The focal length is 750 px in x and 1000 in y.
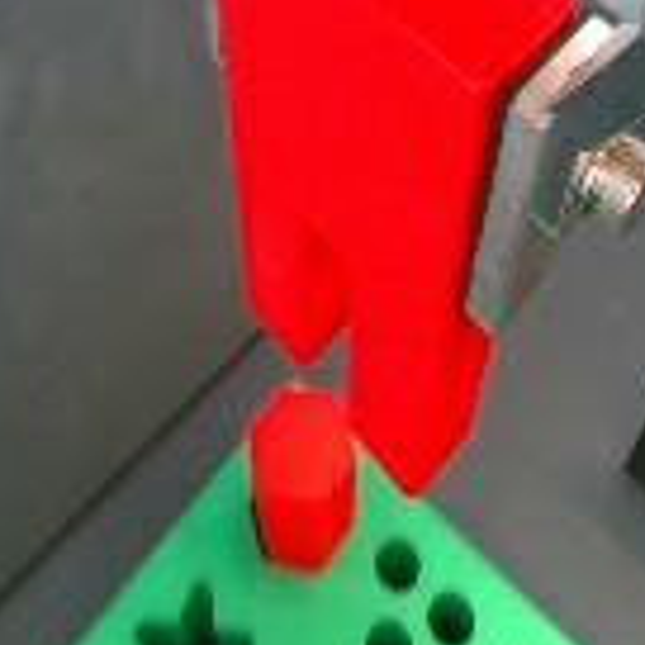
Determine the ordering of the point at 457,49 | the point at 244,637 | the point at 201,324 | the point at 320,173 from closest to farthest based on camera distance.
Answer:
the point at 457,49 → the point at 320,173 → the point at 244,637 → the point at 201,324

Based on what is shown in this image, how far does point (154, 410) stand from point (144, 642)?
119 millimetres

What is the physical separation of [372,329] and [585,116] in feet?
0.229

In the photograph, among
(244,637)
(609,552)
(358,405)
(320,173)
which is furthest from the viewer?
(609,552)

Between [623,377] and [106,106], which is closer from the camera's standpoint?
[106,106]

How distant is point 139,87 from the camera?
0.440 metres

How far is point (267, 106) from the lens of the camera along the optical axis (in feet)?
0.501

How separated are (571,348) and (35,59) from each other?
1.161 ft

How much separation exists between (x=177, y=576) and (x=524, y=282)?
274 mm

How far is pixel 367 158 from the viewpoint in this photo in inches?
5.25

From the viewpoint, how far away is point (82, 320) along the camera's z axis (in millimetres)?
426

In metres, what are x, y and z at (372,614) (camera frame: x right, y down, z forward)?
(0.023, 0.103, 0.353)

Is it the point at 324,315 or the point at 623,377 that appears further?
the point at 623,377

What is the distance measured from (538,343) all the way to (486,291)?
1.231 feet

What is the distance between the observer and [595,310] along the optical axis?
1.644 feet

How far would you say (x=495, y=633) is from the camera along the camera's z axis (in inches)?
13.72

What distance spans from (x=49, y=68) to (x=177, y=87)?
76 mm

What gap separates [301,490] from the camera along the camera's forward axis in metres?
0.326

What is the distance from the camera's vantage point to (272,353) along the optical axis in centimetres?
48.6

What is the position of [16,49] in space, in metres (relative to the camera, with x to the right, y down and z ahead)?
(-0.168, -0.113, 0.403)

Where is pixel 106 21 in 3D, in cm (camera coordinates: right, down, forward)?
(-12.6, -13.2, 42.9)

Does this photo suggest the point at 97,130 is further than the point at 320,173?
Yes

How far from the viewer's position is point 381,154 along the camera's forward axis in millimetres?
129
